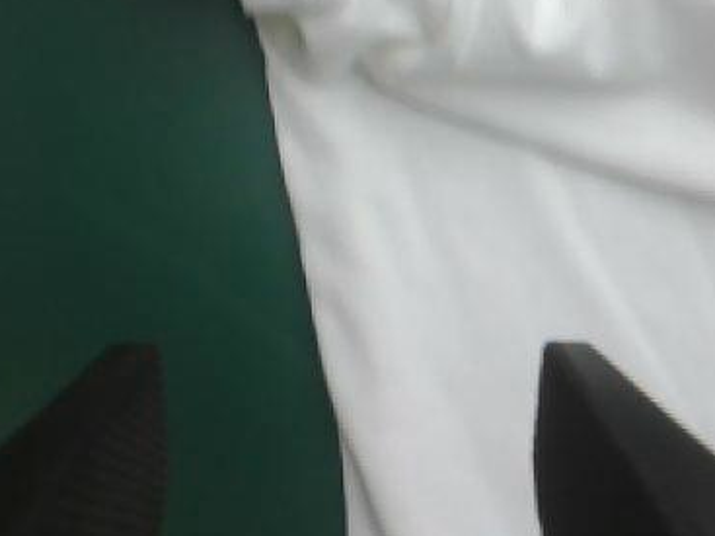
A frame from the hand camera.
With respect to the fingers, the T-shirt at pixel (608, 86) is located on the right.
